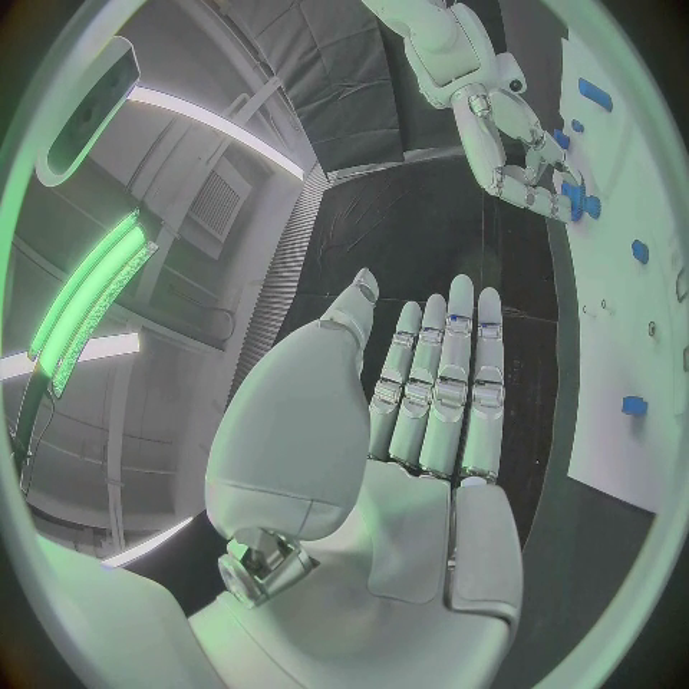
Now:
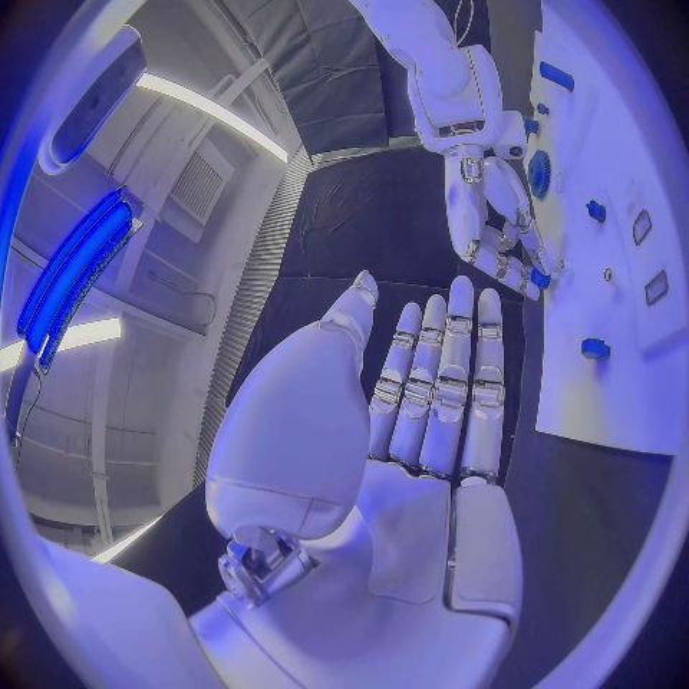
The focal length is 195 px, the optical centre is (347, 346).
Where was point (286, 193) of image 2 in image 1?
[303, 210]
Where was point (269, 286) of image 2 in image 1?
[287, 303]
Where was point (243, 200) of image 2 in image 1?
[260, 217]
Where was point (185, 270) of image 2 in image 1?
[205, 286]
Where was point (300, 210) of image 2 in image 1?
[317, 227]
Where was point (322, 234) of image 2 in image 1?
[339, 252]
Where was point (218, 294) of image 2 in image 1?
[237, 311]
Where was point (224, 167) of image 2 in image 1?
[242, 185]
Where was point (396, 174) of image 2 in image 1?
[413, 188]
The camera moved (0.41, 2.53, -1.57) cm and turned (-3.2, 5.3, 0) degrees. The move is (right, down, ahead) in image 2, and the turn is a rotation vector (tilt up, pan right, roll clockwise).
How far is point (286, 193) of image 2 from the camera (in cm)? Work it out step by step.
Match in image 1: (303, 210)
Lens distortion: too large to triangulate
Depth: about 134.8 cm
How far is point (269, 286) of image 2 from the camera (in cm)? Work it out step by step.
Match in image 1: (287, 303)
Lens distortion: too large to triangulate
Depth: about 117.2 cm
